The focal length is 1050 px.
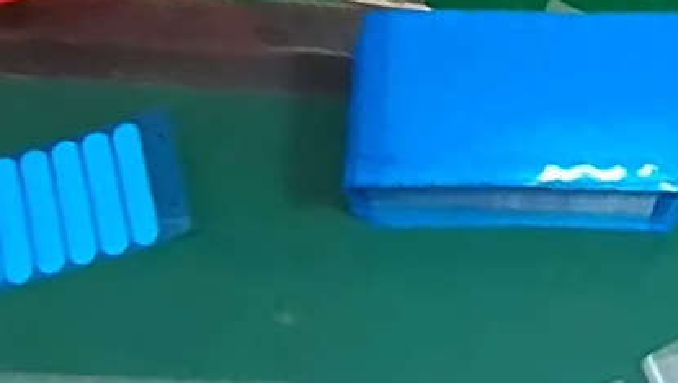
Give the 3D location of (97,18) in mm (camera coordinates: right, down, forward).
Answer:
(-98, -71, 440)

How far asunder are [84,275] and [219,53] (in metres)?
0.102

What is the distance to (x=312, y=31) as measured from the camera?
435 millimetres

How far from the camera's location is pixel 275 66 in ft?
1.372

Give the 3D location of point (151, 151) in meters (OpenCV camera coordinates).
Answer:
(-0.071, -0.016, 0.413)

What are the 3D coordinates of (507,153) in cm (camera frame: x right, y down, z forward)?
(5.7, -1.3, 34.8)

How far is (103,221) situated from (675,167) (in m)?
0.210

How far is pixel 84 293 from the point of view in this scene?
1.303 ft

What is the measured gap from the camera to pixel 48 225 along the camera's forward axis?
40.4 cm

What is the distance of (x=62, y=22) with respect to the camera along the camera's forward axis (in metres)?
0.441

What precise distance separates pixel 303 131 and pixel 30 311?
0.118 metres

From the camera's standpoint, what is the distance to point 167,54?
0.431 m

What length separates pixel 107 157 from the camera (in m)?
0.410

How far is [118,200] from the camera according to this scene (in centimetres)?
40.6

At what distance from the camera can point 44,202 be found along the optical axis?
1.333 feet
